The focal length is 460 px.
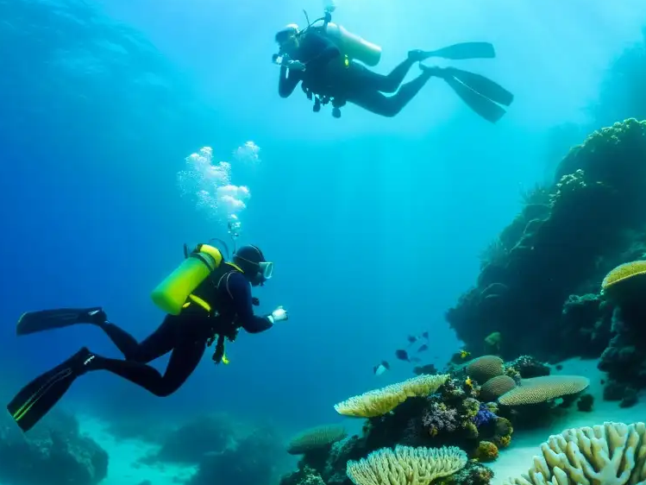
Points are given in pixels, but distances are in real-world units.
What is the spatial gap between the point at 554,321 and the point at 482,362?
4.40 metres

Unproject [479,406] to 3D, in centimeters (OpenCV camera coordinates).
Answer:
(197, 208, 613)

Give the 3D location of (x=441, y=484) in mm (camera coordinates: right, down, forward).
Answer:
(1094, 2286, 4517)

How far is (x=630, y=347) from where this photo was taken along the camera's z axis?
6804mm

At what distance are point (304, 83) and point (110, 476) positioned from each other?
2135 cm

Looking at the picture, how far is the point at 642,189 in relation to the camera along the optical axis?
39.5 ft

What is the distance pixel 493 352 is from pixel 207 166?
51.9m

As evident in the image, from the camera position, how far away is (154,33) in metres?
35.0

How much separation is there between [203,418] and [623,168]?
25.7m

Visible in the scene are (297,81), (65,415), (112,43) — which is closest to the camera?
(297,81)

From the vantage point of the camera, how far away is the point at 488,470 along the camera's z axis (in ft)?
15.3

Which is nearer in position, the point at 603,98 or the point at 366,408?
the point at 366,408

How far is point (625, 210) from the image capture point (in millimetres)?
11939

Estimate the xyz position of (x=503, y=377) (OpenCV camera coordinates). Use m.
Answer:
(2.52, 1.91, 6.86)

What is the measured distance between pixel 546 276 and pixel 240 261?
8.64m

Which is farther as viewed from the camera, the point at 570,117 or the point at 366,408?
the point at 570,117

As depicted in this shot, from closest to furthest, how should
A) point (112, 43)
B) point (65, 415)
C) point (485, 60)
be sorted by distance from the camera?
point (65, 415), point (112, 43), point (485, 60)

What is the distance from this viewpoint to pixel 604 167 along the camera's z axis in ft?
39.7

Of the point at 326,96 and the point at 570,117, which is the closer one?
the point at 326,96

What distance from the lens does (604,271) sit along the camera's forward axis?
36.3ft

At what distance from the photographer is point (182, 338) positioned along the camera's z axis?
19.4 feet

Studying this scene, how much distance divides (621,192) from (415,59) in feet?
19.8

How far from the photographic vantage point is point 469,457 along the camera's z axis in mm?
5564
